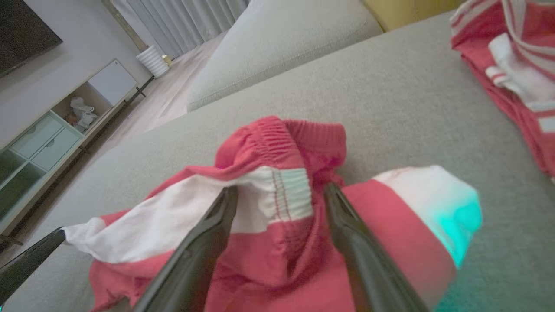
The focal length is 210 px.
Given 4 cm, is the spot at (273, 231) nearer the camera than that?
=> No
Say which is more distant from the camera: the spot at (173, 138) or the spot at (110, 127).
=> The spot at (110, 127)
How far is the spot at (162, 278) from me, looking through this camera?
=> 6.1 cm
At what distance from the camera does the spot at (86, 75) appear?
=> 233.6 cm
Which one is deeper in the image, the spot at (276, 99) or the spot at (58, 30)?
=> The spot at (58, 30)
